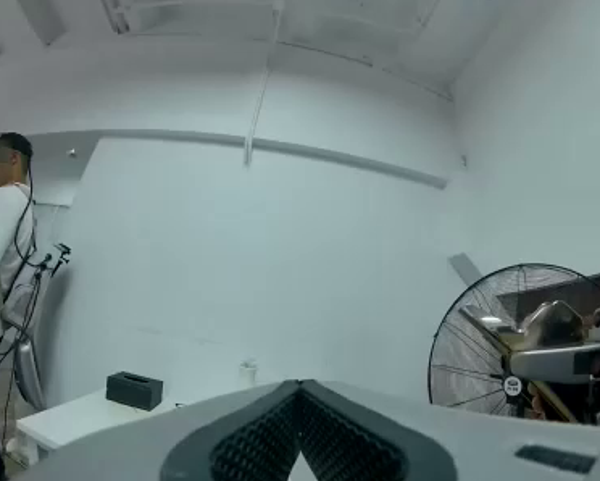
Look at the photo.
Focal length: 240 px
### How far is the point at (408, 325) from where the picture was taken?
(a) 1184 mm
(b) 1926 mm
a

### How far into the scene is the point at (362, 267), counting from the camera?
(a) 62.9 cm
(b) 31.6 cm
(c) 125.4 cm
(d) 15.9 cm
c

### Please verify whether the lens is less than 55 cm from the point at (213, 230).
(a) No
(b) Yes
a

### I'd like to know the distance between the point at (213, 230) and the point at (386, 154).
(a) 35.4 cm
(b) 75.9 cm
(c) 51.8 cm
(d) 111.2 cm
d

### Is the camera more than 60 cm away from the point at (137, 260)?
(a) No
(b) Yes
b

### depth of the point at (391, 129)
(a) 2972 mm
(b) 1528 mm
b

